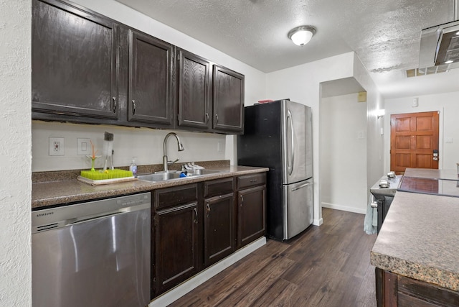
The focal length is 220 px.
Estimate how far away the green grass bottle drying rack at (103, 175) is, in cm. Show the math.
Edge pixels: (79, 175), (132, 173)
Physical span ≈ 38.7 cm
Span in the image = √((132 − 79)² + (175 − 173)²) = 53 px
Distance = focal length × physical span / span in the image = 220 × 38.7 / 53 = 160.6 cm
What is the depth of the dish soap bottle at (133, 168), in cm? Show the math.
Edge pixels: (133, 157), (133, 175)
Physical span ≈ 16.8 cm
Span in the image = 175 − 157 = 18 px
Distance = focal length × physical span / span in the image = 220 × 16.8 / 18 = 205.3 cm
